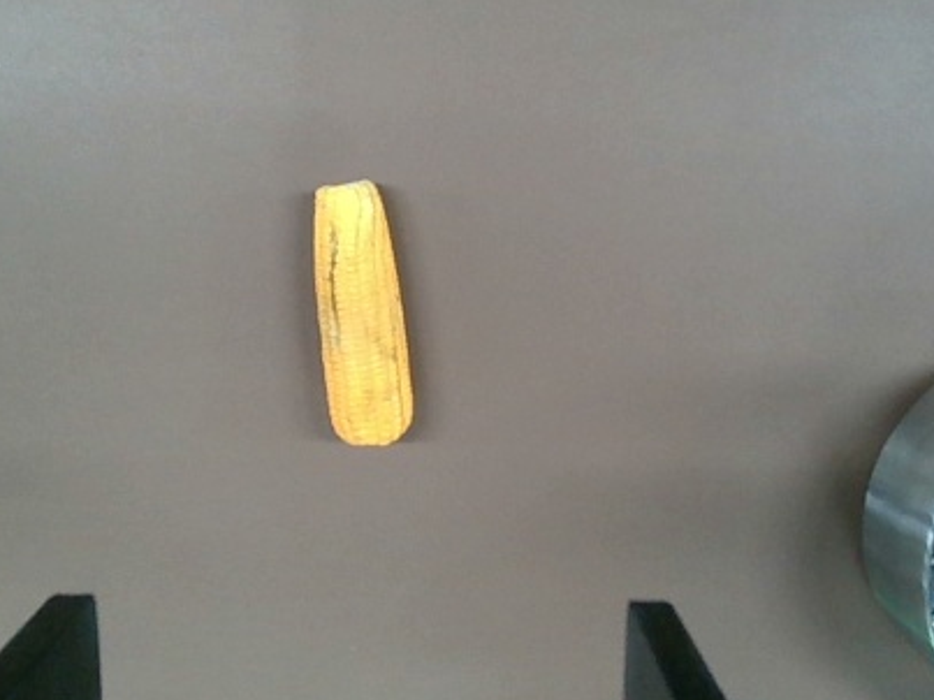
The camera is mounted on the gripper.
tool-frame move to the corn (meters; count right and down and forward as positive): [-0.025, -0.014, +0.350]
